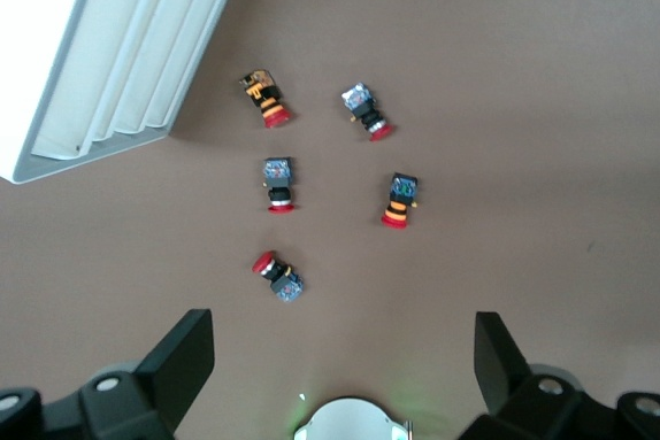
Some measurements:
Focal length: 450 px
**Question:** Quick sanity check: is the white slotted rack at column 109, row 37 closer than 20 cm to the end effector tips? Return JSON.
**Answer:** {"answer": false}

